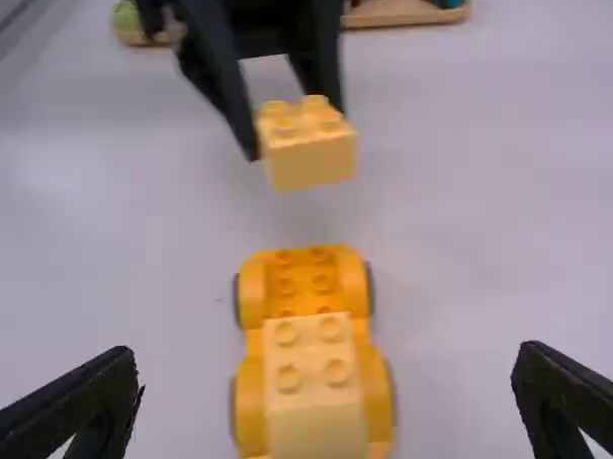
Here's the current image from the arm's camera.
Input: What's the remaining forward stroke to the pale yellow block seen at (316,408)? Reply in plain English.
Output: Moving straight along its axis, the tool tip reaches the level of the pale yellow block seen at (316,408) after 1.8 cm.
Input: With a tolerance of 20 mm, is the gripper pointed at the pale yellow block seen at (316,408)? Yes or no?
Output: no
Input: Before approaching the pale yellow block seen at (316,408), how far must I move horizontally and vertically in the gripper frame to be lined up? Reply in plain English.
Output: To line the gripper up with the pale yellow block seen at (316,408) in its own frame, it should move 0.4 cm to the left and 3.7 cm down.
